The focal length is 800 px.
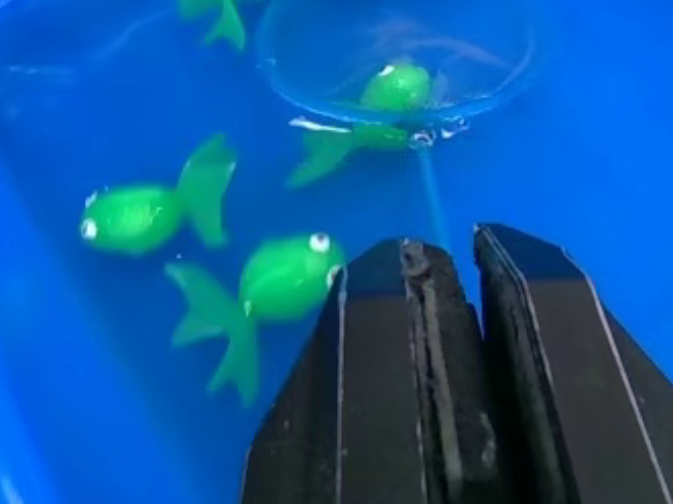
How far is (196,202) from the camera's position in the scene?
190mm

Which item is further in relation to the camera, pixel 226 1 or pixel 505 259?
pixel 226 1

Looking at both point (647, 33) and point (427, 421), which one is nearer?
point (427, 421)

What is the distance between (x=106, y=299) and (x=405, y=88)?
8.3 centimetres

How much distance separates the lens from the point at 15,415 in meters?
0.127

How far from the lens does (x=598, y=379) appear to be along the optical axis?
0.064m

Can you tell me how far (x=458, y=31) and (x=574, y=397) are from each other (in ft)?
0.476

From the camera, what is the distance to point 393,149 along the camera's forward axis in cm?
18.3

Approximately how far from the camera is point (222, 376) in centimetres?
16.7

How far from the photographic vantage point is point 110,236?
0.606 feet

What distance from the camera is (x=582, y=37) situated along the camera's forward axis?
0.182m

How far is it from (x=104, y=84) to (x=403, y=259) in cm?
15.6

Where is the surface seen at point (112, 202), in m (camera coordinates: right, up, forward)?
(-0.051, 0.012, 0.186)

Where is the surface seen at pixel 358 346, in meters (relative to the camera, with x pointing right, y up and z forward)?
(0.002, -0.008, 0.069)

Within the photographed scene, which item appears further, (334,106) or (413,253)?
(334,106)

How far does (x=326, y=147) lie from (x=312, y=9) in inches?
1.75

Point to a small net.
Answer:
[462,43]

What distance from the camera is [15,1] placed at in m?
0.229
